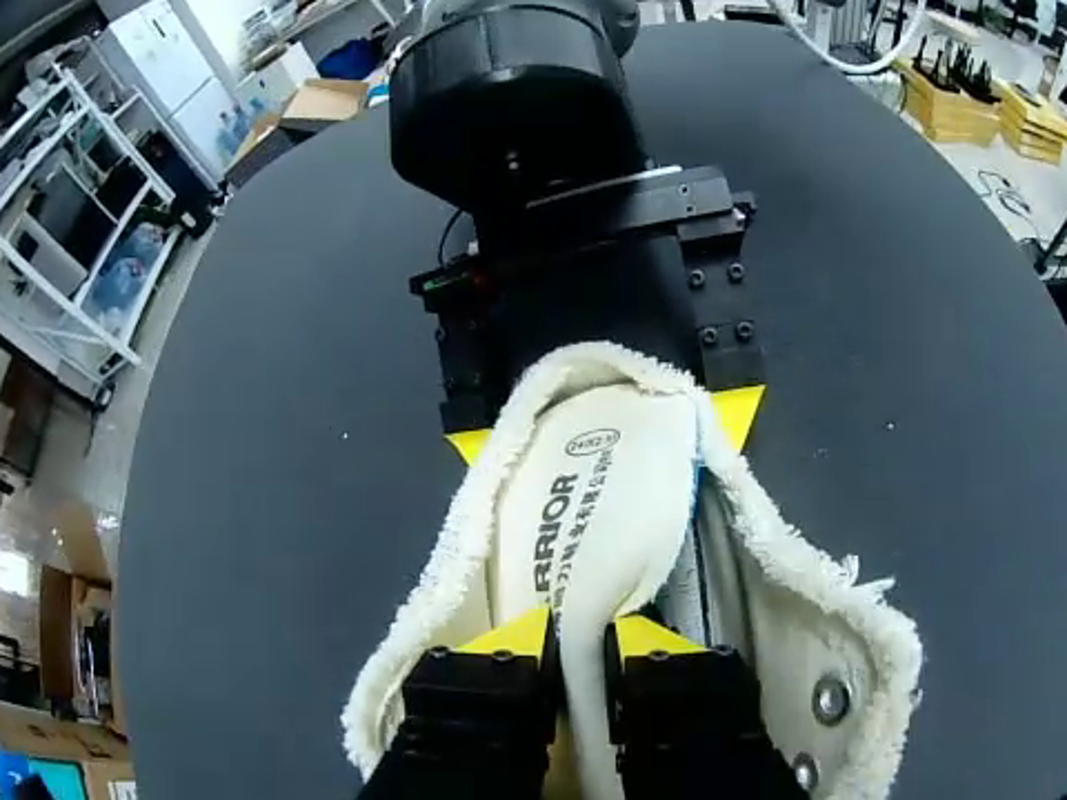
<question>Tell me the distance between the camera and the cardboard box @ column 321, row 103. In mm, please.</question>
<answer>Estimated at 863 mm.</answer>
